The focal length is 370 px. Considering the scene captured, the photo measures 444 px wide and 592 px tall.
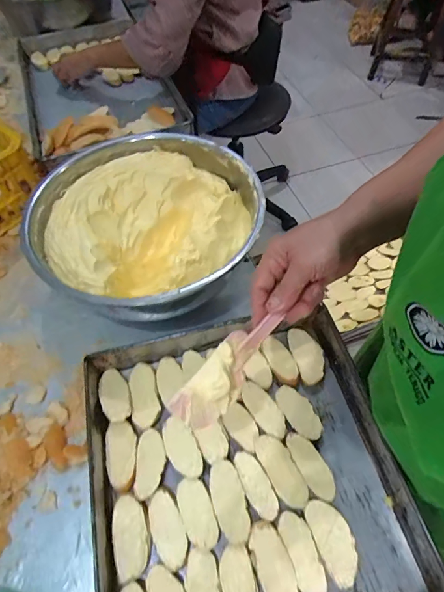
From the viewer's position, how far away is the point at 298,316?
0.352 meters

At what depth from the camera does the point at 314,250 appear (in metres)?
0.322

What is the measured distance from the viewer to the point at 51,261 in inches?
22.36

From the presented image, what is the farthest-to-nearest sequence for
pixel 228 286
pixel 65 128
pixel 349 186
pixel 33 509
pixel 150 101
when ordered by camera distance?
1. pixel 349 186
2. pixel 150 101
3. pixel 65 128
4. pixel 228 286
5. pixel 33 509

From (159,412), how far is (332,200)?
171.8 centimetres

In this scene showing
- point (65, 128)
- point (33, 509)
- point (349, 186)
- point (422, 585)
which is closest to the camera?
point (422, 585)

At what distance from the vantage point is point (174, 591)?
0.415 m

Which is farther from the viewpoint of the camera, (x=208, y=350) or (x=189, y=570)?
(x=208, y=350)

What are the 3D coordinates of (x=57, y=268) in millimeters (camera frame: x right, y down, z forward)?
(-252, -42, 560)

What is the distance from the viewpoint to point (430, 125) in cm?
218.3

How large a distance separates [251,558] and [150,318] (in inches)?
13.50

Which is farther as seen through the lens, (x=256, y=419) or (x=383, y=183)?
(x=256, y=419)

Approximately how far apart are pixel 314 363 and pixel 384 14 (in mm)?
2575

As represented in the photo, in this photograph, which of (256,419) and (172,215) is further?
(172,215)

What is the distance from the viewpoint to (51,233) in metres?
0.568

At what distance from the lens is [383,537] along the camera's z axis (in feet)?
1.473

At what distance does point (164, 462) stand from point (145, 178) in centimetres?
43.9

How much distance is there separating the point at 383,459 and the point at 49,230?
0.573 meters

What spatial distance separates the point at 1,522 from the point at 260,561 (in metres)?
0.328

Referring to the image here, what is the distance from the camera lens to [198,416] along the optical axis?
32.1 cm

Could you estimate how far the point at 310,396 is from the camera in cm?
54.0

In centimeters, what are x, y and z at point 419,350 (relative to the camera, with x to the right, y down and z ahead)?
(12.7, 3.5, 23.5)

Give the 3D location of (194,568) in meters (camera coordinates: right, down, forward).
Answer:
(-0.032, 0.317, 0.425)
